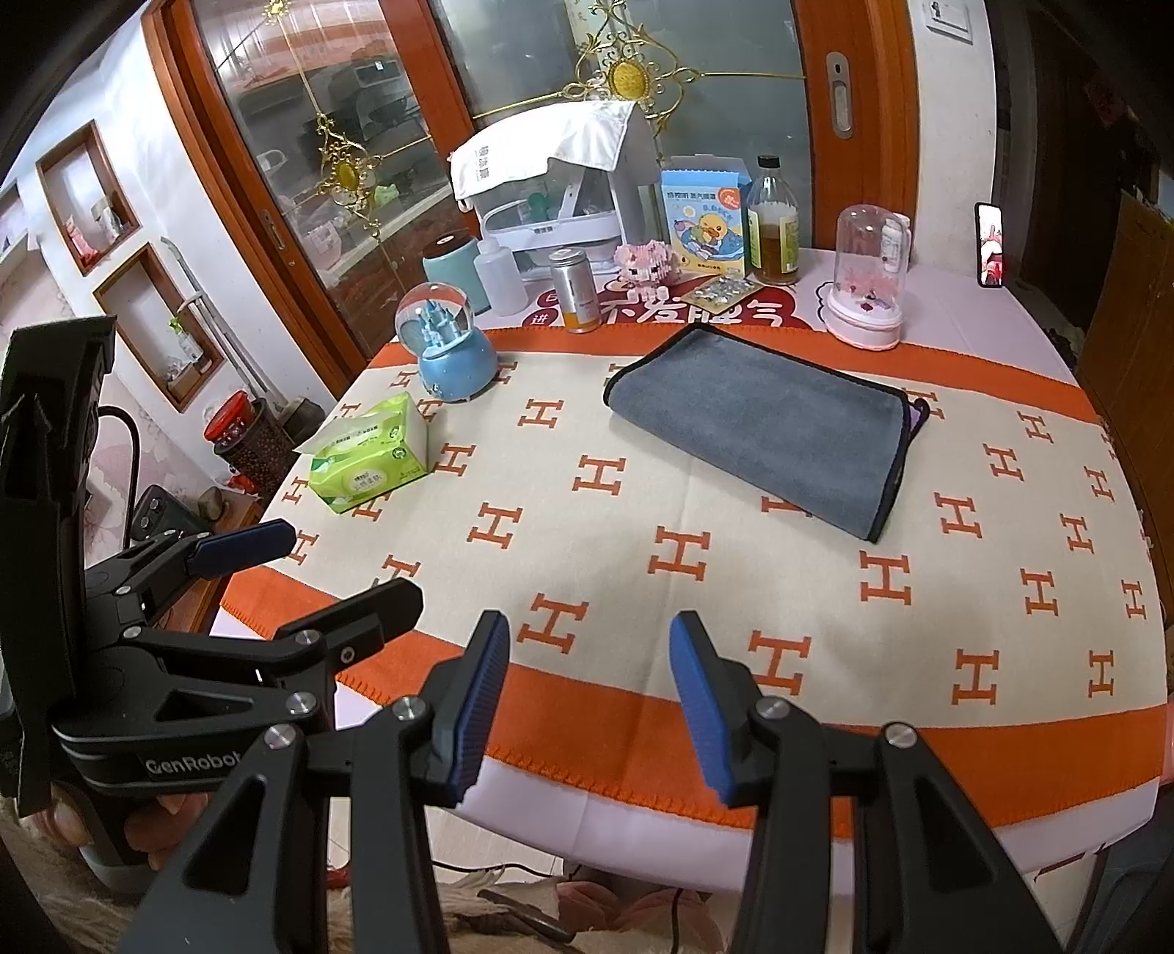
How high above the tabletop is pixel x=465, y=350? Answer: Its height is 6.3 cm.
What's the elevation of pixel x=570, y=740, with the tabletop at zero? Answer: Its height is 0.0 cm.
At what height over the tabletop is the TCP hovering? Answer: The tips are 20.0 cm up.
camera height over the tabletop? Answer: It's 32.3 cm up.
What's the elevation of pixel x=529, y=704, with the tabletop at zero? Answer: Its height is 0.0 cm.
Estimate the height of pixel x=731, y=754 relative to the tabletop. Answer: Its height is 23.0 cm.
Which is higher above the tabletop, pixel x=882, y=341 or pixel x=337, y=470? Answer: Pixel x=337, y=470 is higher.
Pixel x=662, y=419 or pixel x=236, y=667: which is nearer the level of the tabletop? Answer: Pixel x=662, y=419 is lower.
